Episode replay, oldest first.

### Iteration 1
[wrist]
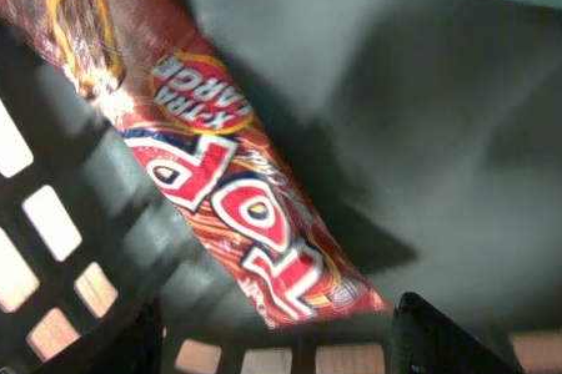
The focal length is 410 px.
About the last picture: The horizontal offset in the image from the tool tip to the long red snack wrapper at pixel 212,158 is 0.02 meters to the left.

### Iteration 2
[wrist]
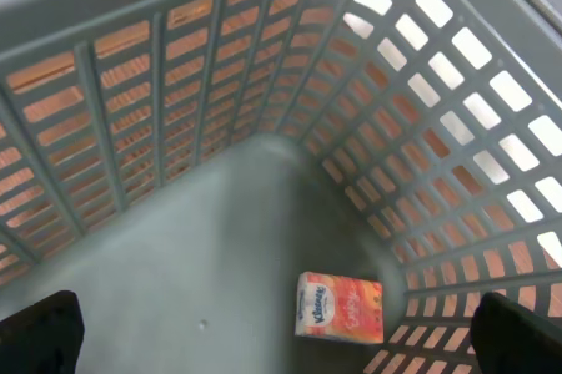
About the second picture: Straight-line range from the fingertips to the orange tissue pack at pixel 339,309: 0.27 meters.

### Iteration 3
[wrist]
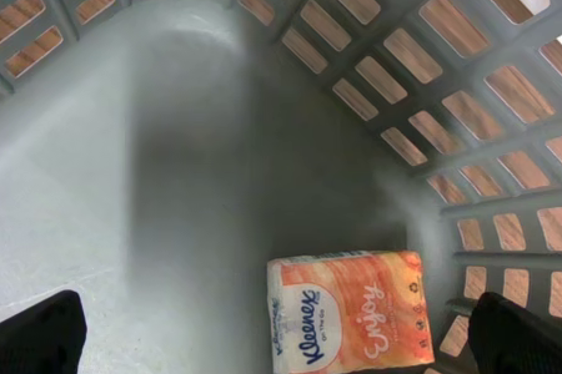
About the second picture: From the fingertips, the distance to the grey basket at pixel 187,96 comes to 0.19 meters.
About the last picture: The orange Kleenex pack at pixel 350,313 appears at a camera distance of 0.18 meters.
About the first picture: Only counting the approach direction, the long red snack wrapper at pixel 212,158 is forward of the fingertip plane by 0.04 meters.
